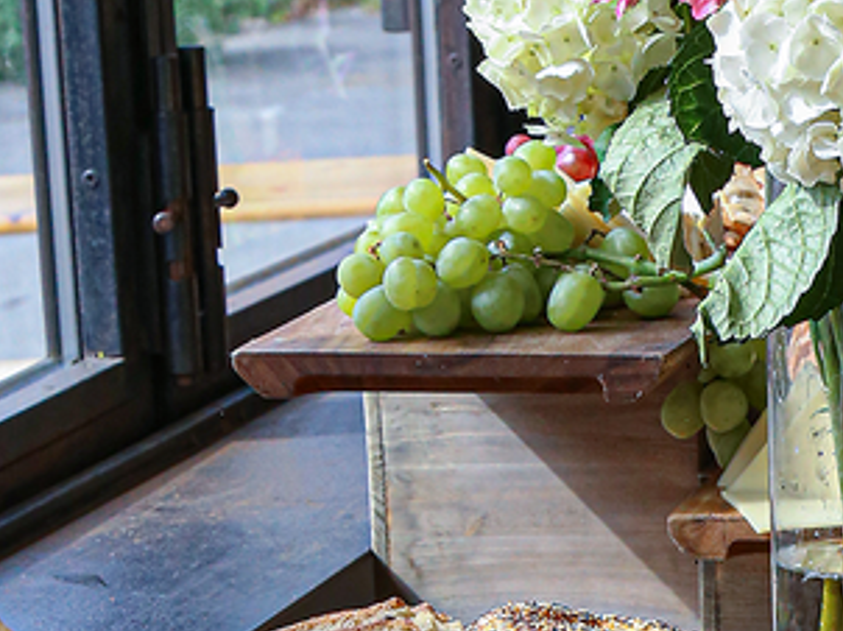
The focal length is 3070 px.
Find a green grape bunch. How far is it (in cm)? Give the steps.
Location: (498, 252)
Opposite edges: (339, 263), (715, 261)
Apparent span = sqrt((715 - 339)**2 + (263 - 261)**2) = 376 px
Actual span ~ 19.0 cm
Distance from the camera = focal length * actual span / apparent span = 3070 * 19.0 / 376 = 155.1 cm
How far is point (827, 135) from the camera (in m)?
1.22
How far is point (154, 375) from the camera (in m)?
2.06
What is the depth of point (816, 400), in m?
1.37
